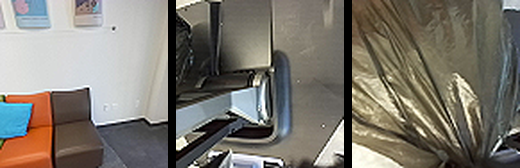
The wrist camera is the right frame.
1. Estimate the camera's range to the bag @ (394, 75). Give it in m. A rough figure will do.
about 0.14 metres
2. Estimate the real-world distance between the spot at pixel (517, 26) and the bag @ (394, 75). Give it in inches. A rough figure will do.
about 21 inches
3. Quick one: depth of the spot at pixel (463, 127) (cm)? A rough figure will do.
about 12 centimetres
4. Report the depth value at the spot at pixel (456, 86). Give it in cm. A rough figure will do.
about 13 centimetres
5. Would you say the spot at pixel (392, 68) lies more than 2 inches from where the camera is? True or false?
true
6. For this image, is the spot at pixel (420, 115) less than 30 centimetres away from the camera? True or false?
true
